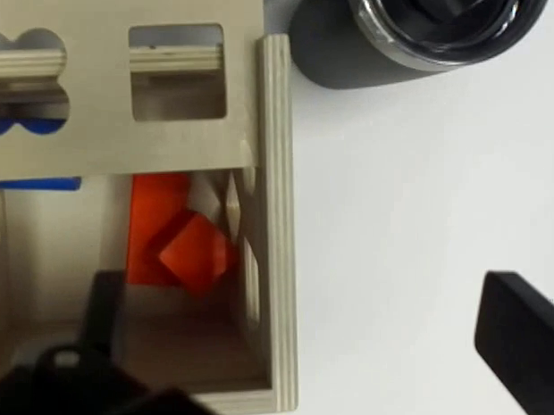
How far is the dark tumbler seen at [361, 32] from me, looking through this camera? 25.9 centimetres.
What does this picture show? It shows a wooden shape-sorter box with colored blocks inside, next to a dark tumbler on a white surface.
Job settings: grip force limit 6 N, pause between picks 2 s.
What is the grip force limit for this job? The grip force limit is 6 N.
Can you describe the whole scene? A pale wooden box with shaped cutouts sits on a white surface, with red and blue pieces inside it. A dark tumbler with a shiny metal rim stands nearby. Black gripper fingers reach in from the lower edges of the view.
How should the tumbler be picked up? Grip its sides and keep it upright.
